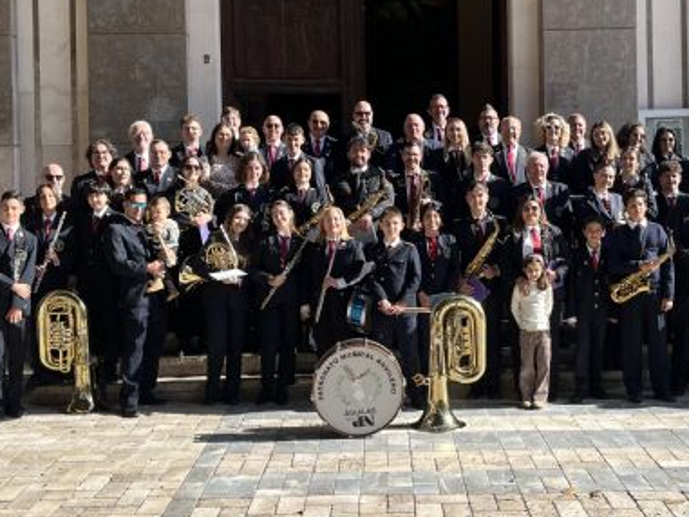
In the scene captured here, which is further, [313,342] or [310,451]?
[313,342]

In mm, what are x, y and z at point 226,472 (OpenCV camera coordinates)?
(-717, 1309, 8366)

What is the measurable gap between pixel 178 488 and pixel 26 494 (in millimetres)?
878

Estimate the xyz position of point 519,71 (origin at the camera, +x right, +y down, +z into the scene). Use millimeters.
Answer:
(1716, -1831, 13121)

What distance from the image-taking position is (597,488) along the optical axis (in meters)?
7.75

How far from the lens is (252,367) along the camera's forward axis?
11485 mm

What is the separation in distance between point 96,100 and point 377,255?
399 cm

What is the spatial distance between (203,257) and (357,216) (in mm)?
1250

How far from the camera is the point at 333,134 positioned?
44.2 ft

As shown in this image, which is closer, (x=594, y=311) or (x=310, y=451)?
(x=310, y=451)

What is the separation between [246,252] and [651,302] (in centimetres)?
321

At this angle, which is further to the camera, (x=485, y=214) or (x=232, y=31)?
(x=232, y=31)

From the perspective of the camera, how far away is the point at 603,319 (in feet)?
34.8

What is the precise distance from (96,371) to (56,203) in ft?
4.55

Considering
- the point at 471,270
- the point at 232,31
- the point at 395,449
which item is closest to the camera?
the point at 395,449

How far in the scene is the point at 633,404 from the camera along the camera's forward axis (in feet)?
34.2

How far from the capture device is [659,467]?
8.25 meters

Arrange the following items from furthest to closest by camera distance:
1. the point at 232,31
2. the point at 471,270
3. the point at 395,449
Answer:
the point at 232,31
the point at 471,270
the point at 395,449

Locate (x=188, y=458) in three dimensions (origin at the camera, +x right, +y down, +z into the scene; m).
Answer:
(-1.00, 1.29, 8.83)

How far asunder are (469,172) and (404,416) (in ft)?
7.45

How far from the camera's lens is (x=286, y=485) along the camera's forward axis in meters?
8.02

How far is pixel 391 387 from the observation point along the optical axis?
917 cm

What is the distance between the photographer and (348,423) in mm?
9225
